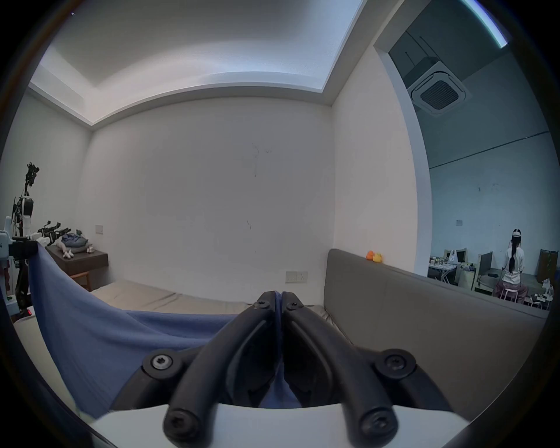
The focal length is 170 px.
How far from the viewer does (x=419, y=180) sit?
483 millimetres

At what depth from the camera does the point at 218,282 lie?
123.0 cm

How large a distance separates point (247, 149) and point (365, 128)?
90.5 centimetres

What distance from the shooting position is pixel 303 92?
1188 mm

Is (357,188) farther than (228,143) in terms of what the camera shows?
No

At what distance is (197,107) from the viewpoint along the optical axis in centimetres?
121.7

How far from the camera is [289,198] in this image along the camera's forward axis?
128.6 cm

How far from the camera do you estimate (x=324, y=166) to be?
4.303 feet

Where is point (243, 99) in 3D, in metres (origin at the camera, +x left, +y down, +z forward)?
(0.351, -1.180, 1.260)

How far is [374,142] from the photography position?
745mm

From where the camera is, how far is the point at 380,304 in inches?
21.86

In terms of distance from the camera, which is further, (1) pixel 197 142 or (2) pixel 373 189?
(1) pixel 197 142

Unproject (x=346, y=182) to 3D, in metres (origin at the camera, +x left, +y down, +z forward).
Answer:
(-0.481, -0.307, 1.122)

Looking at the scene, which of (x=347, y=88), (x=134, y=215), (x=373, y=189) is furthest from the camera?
(x=134, y=215)

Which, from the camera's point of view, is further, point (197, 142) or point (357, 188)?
point (197, 142)

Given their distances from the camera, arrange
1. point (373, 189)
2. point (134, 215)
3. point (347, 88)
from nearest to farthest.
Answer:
point (373, 189), point (347, 88), point (134, 215)

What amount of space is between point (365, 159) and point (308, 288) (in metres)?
1.046

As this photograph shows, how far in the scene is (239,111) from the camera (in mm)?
1257

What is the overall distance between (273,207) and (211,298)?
0.914 metres

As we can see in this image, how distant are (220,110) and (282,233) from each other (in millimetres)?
1263

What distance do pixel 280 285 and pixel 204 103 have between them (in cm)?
182.3

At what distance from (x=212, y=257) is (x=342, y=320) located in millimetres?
1040

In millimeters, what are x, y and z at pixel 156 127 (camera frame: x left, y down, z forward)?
(1245, -972, 1174)
